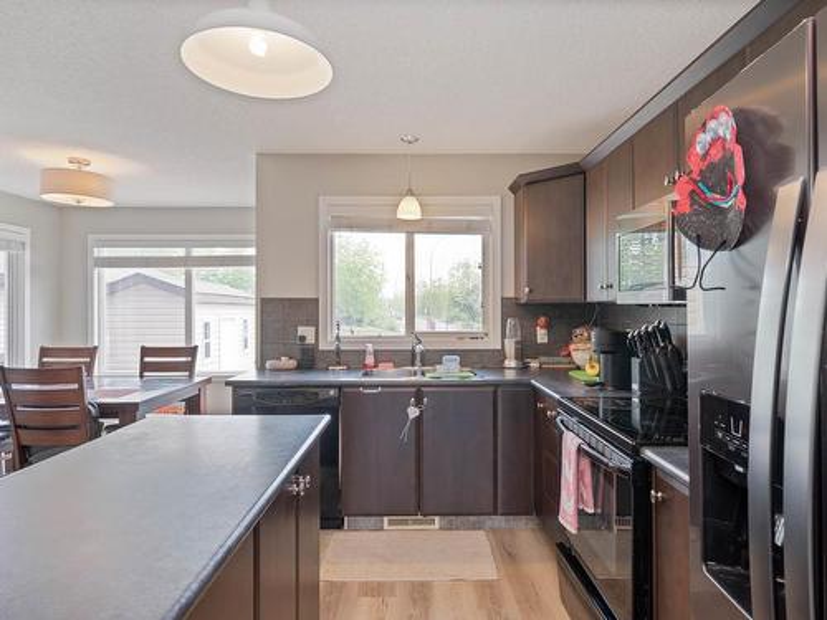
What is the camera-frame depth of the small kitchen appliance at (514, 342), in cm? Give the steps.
Edge pixels: (513, 317), (513, 368)
Real size across the line of sight ≈ 37.3 cm
Size in the image = 368 - 317 = 51 px
Focal length ≈ 470 px
Depth = focal length · real size / size in the image = 470 · 37.3 / 51 = 343.7 cm
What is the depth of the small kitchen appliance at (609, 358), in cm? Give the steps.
Edge pixels: (610, 328), (613, 388)
Real size across the line of sight ≈ 33.4 cm
Size in the image = √((613 - 610)² + (388 - 328)²) = 60 px
Depth = focal length · real size / size in the image = 470 · 33.4 / 60 = 261.6 cm
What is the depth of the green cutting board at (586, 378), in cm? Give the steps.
Edge pixels: (568, 372), (599, 383)
Real size across the line of sight ≈ 19.9 cm
Size in the image = √((599 - 568)² + (383 - 372)²) = 33 px
Depth = focal length · real size / size in the image = 470 · 19.9 / 33 = 283.4 cm
